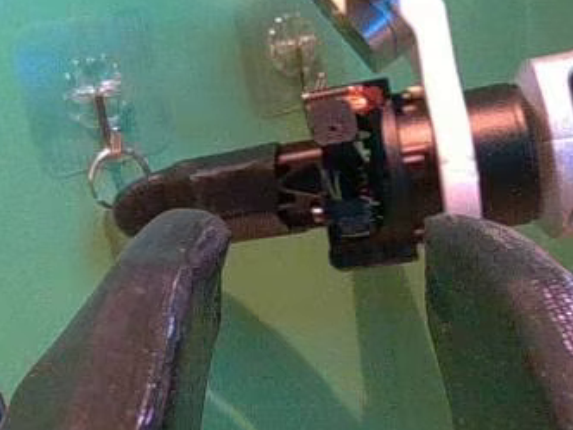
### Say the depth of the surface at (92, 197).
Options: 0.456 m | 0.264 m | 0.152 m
0.264 m

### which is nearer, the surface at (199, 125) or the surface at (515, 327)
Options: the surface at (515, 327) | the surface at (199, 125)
the surface at (515, 327)

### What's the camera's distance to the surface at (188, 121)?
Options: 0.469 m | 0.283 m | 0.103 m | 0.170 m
0.283 m

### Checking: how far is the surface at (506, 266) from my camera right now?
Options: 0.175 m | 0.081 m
0.081 m

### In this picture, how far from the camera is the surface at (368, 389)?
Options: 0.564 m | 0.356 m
0.356 m

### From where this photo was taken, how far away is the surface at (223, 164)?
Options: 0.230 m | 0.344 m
0.230 m

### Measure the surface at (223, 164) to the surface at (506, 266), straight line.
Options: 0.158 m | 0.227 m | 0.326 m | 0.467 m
0.158 m

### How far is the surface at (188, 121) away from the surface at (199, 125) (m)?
0.005 m

